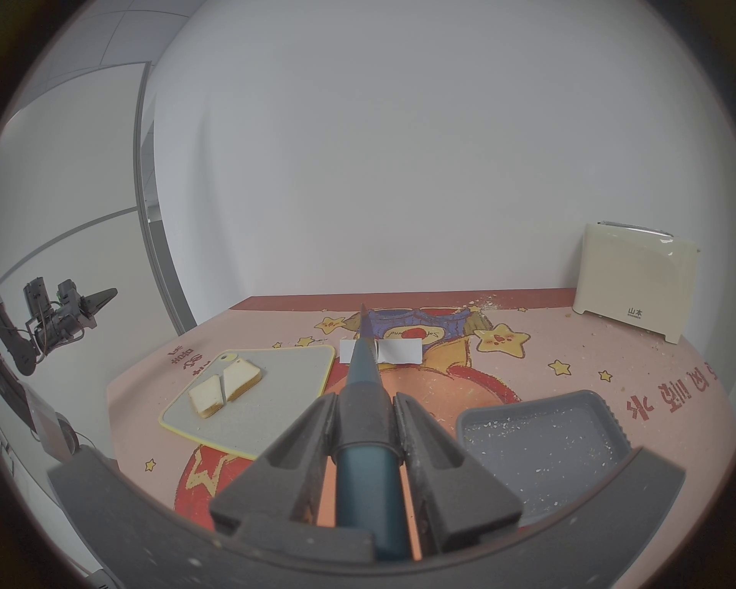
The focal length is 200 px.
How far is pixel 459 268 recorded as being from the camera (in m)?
0.425

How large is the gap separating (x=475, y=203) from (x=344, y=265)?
35.1 cm

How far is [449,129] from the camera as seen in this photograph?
321 mm

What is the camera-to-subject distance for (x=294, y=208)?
0.527 m

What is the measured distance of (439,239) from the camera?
1.374 feet

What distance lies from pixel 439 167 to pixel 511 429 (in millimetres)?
450

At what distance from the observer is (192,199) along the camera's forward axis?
27.82 inches

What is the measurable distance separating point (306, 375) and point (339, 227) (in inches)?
14.57

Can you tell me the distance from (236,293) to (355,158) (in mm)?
738

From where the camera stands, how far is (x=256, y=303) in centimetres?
64.1

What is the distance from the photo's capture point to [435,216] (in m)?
0.404

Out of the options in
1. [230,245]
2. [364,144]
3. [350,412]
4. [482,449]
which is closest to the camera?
[350,412]

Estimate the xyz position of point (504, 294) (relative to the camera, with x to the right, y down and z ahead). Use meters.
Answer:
(0.300, 0.001, 0.382)

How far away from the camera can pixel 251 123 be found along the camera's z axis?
465 millimetres

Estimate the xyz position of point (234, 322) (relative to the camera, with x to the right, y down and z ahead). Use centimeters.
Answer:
(-38.1, 8.4, 50.8)

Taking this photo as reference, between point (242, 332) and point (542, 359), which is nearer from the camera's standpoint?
point (542, 359)

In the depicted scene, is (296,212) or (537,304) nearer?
(537,304)

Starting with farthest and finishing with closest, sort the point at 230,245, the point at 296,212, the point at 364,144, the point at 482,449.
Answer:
the point at 230,245, the point at 296,212, the point at 364,144, the point at 482,449

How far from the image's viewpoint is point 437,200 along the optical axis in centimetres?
39.0

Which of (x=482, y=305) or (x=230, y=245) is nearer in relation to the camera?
(x=482, y=305)

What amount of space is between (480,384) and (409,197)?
1.252 ft

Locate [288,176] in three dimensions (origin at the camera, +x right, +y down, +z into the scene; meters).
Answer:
(-0.223, -0.334, 0.494)

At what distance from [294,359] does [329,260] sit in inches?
12.32
